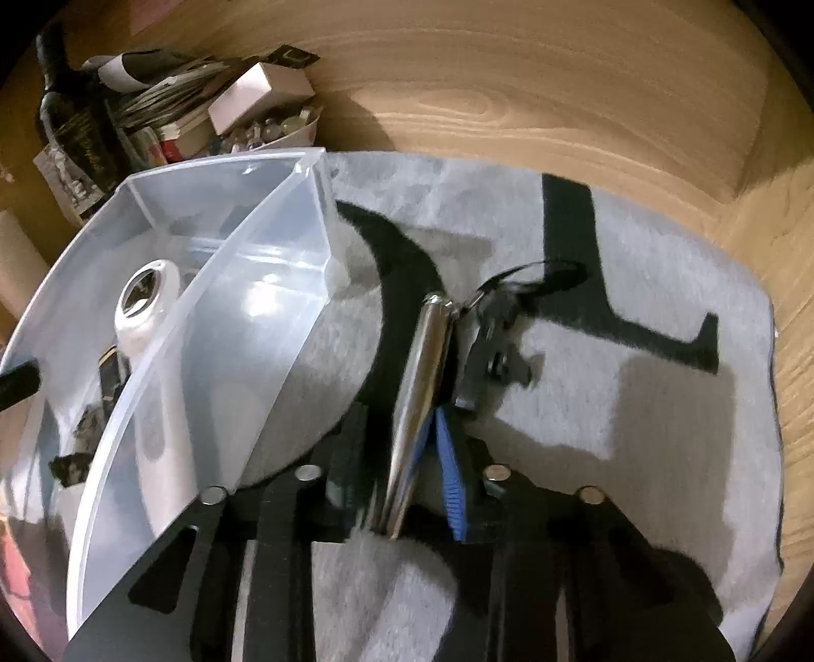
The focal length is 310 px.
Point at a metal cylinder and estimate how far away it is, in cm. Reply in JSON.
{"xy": [439, 311], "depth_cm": 13.7}
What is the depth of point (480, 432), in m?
0.118
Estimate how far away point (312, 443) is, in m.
0.120
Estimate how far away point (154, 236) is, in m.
0.170
